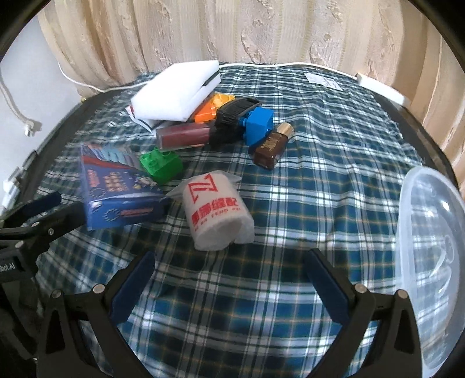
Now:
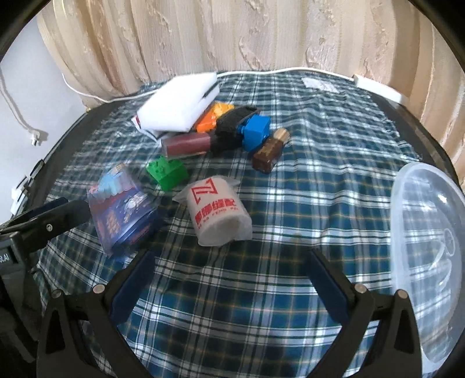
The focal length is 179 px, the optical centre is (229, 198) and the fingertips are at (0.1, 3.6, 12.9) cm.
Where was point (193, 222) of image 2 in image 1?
[189, 221]
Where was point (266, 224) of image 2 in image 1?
[269, 225]
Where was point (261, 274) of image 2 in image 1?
[263, 281]
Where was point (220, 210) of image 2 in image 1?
[220, 211]
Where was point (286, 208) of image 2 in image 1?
[290, 209]
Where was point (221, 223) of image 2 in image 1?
[221, 225]
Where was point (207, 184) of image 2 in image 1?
[205, 180]
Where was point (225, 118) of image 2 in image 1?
[226, 109]
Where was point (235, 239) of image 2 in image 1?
[236, 242]
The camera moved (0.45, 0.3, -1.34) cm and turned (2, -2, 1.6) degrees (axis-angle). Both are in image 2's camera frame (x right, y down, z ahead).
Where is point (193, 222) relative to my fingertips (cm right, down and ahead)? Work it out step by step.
Same point in image 1: (189, 221)
Lens distortion: small
Corrected for the turn = (189, 221) rotated by (-2, 2, -1.6) degrees = (196, 228)
Disparity in y = 228 − 222 = 6 px, too small to triangulate
Depth ≈ 12.1 cm
Right of the camera = (x − centre x) × depth ÷ focal length = (193 − 229) × 12.1 ÷ 179 = -2.4 cm
Down from the camera = (y − centre y) × depth ÷ focal length = (222 − 198) × 12.1 ÷ 179 = 1.6 cm
Offset = (right, down, depth) − fingertips = (-2.4, 1.6, 12.1) − (0.1, 3.6, 12.9) = (-2.5, -2.0, -0.8) cm
Would closing now pinch that exact spot? no
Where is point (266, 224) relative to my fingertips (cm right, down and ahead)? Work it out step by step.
Same point in image 1: (269, 225)
Lens distortion: small
Corrected for the turn = (269, 225) rotated by (-2, 2, -1.6) degrees = (277, 230)
Disparity in x = 277 − 266 = 11 px
Pixels from centre = 277 − 229 = 48 px
Depth = (focal length × move right − pixels from centre × move ahead) ÷ disparity = (179 × 0.45 − 48 × (-1.34)) ÷ 11 = (80.55 − (-64.32)) ÷ 11 = 144.87 ÷ 11 = 13.2 cm
Right of the camera = (x − centre x) × depth ÷ focal length = (266 − 229) × 13.2 ÷ 179 = 2.7 cm
Down from the camera = (y − centre y) × depth ÷ focal length = (224 − 198) × 13.2 ÷ 179 = 1.9 cm
Offset = (right, down, depth) − fingertips = (2.7, 1.9, 13.2) − (0.1, 3.6, 12.9) = (2.6, -1.7, 0.3) cm
Would closing now pinch that exact spot? maybe
